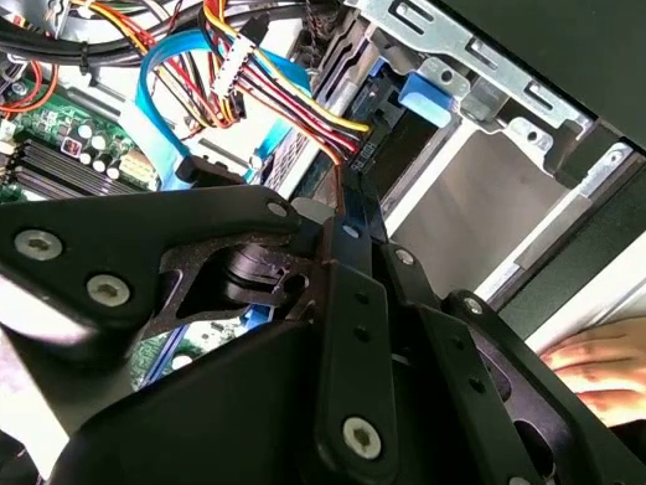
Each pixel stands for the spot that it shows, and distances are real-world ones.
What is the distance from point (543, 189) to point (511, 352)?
0.11 metres

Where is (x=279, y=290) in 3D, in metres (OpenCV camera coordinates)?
(-0.010, 0.011, 0.113)

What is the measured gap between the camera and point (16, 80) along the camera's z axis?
0.887 ft

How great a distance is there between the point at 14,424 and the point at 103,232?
3.1 cm

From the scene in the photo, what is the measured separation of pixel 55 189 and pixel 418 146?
9.93 inches

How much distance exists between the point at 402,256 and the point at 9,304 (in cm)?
9.0

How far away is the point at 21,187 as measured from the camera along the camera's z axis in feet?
1.02

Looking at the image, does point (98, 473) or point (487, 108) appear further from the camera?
point (487, 108)

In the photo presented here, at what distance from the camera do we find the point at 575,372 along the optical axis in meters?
0.40

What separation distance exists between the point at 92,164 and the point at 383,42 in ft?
0.71

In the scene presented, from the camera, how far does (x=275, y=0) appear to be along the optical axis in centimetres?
21.4

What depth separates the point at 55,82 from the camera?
0.27 m

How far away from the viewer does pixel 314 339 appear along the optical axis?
0.283 ft

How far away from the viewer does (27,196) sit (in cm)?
32.2

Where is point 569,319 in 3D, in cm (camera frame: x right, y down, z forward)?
(20.5, 6.4, 41.0)

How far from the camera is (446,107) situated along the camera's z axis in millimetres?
153

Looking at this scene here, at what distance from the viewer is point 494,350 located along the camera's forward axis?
0.11m

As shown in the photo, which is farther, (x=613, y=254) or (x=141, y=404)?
(x=613, y=254)

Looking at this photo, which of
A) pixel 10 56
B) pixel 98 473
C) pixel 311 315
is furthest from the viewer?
pixel 10 56

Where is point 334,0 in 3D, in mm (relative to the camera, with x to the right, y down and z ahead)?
(5, -117, 234)

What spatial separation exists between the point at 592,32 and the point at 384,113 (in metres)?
0.06

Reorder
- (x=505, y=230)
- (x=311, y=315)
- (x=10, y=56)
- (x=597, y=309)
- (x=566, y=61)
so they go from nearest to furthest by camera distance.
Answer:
(x=311, y=315) < (x=566, y=61) < (x=505, y=230) < (x=10, y=56) < (x=597, y=309)

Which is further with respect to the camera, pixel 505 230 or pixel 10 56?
pixel 10 56
